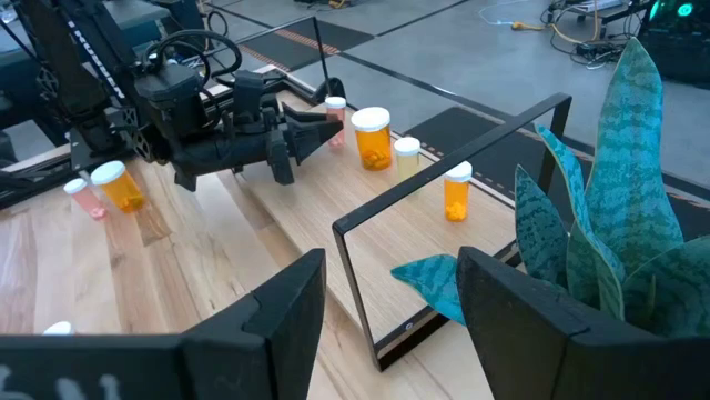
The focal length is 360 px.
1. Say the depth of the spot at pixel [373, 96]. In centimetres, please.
268
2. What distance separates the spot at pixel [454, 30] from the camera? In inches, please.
136
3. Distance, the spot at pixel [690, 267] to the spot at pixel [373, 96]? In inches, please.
104
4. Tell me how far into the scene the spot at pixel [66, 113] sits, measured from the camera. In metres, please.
0.57
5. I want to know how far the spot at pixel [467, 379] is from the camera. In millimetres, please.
291
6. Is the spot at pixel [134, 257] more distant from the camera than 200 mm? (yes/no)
yes
